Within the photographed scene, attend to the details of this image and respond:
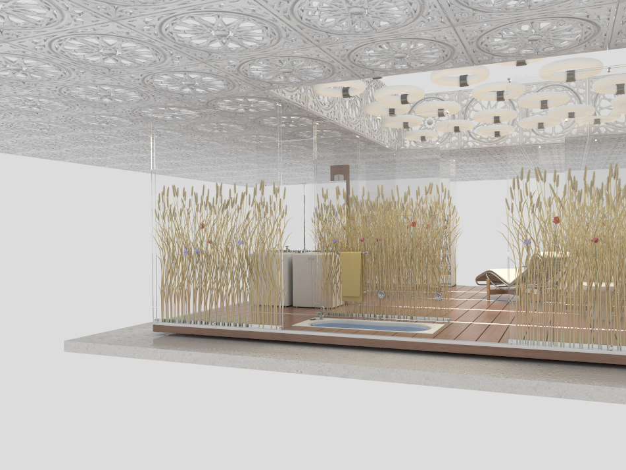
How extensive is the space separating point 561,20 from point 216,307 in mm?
4713

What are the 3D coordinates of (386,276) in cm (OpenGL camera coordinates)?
(95, -54, -745)

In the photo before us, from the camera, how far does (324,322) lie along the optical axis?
7.44 metres

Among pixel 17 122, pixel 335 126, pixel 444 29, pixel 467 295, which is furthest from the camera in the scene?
pixel 467 295

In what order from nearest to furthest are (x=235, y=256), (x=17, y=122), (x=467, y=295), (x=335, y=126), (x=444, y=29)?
(x=444, y=29), (x=235, y=256), (x=335, y=126), (x=17, y=122), (x=467, y=295)

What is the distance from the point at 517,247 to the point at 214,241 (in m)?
3.46

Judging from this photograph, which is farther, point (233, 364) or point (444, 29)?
point (233, 364)

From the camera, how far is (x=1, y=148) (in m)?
11.3

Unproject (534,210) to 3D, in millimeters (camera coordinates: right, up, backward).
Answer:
(2122, 230, -5561)

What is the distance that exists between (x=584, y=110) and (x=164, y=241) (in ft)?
16.2

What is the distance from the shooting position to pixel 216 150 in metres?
7.01

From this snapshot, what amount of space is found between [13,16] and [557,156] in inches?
189

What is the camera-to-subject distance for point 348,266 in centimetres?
757

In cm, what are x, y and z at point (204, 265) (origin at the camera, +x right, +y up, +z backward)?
(-132, -37, -709)

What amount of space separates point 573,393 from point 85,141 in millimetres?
8941

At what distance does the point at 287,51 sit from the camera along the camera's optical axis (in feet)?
17.7

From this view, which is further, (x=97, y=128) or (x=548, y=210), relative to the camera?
(x=97, y=128)

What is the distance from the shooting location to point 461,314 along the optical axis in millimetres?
7812

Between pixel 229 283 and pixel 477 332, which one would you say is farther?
pixel 229 283

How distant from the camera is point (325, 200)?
7.79 m

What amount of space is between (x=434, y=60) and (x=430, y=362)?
2971 millimetres

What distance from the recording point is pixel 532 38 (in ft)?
16.7

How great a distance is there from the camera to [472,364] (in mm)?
5572
